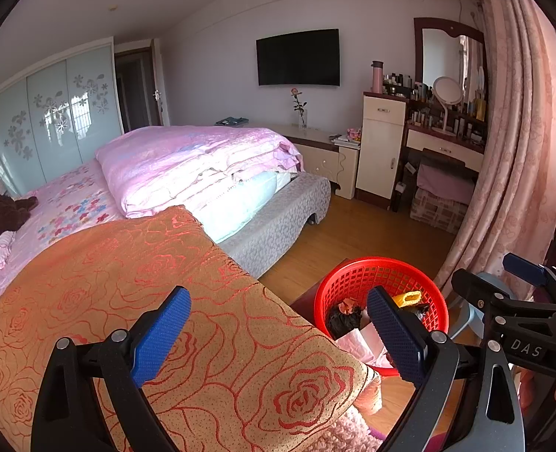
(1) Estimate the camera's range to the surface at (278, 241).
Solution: The surface at (278, 241) has a depth from the camera of 105.2 centimetres.
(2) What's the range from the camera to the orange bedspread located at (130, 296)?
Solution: The estimated depth of the orange bedspread located at (130, 296) from the camera is 24.3 centimetres.
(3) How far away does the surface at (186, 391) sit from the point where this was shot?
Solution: Measured from the camera, the surface at (186, 391) is 15.5 centimetres away.
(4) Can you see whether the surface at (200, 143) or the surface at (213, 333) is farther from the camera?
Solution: Of the two, the surface at (200, 143) and the surface at (213, 333), the farther is the surface at (200, 143).
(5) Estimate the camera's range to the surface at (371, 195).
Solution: From where the picture was taken, the surface at (371, 195) is about 153.7 centimetres away.
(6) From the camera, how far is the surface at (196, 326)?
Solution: In this image, the depth of the surface at (196, 326) is roughly 21.8 centimetres.
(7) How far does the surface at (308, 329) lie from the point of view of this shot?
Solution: Seen from the camera, the surface at (308, 329) lies at a depth of 21.5 centimetres.
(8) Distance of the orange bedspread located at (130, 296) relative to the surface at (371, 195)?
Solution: The estimated distance from the orange bedspread located at (130, 296) to the surface at (371, 195) is 158.6 centimetres.
